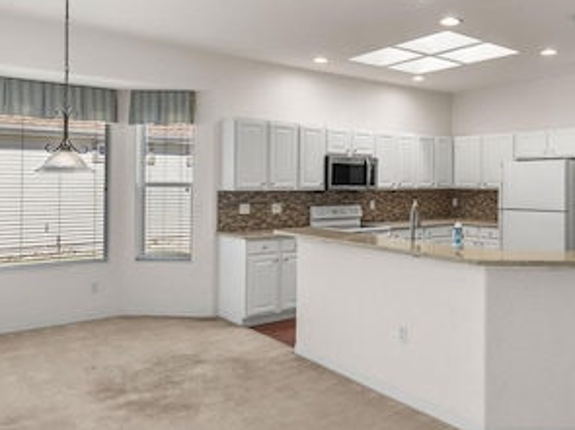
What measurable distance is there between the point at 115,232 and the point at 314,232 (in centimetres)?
254

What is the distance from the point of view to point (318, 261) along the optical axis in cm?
459

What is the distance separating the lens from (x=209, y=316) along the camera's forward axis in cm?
631

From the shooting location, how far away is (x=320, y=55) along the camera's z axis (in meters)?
5.88

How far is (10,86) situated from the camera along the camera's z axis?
225 inches

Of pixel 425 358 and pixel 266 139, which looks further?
pixel 266 139

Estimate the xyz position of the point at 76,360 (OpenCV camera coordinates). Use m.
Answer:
(-1.59, 1.13, 4.98)

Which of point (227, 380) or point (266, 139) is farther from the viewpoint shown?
point (266, 139)

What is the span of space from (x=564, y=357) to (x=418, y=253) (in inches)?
39.1

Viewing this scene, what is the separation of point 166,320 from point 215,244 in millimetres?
883

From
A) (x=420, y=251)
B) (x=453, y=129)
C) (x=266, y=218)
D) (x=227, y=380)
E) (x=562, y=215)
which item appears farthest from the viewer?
(x=453, y=129)

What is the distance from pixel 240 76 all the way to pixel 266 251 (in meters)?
1.89

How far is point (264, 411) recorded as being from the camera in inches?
147

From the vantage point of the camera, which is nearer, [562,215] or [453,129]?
[562,215]

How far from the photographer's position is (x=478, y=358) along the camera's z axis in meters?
3.18

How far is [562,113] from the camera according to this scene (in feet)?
21.0

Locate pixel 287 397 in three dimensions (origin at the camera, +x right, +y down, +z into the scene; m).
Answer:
(0.03, 1.19, 3.95)

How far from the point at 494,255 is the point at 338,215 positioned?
3902mm

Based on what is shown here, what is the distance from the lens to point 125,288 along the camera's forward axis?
6454 millimetres

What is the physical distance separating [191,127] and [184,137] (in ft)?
0.43

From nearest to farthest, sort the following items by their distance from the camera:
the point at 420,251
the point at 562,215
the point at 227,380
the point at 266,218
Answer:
the point at 420,251 < the point at 227,380 < the point at 562,215 < the point at 266,218

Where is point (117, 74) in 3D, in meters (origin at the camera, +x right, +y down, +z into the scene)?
(-1.52, -1.31, 5.63)

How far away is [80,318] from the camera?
6.26 m
